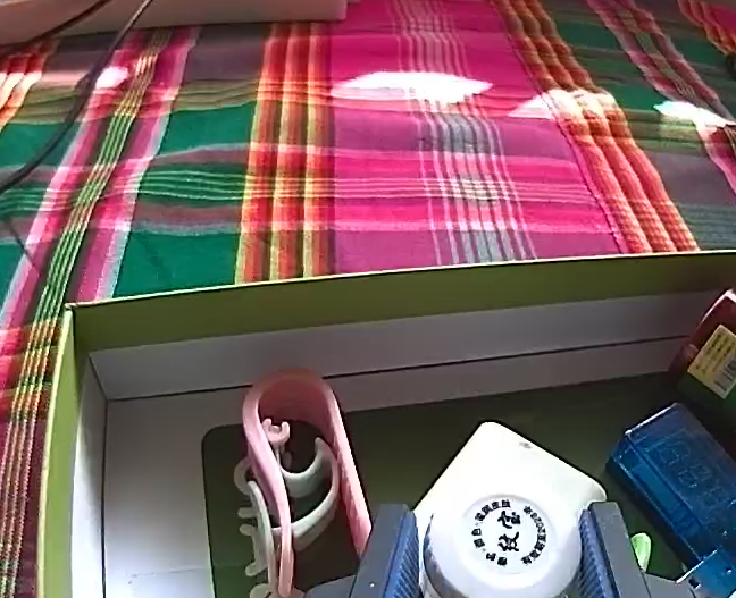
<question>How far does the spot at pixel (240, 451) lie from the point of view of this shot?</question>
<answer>roughly 16.4 cm</answer>
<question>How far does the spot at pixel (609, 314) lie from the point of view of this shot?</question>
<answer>roughly 17.6 cm</answer>
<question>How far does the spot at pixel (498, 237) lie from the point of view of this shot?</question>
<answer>roughly 22.7 cm</answer>
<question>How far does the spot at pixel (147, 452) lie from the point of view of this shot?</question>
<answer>roughly 16.2 cm</answer>
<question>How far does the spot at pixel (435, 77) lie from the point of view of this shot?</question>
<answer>roughly 30.3 cm</answer>
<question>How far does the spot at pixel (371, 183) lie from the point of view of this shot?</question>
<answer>roughly 24.0 cm</answer>
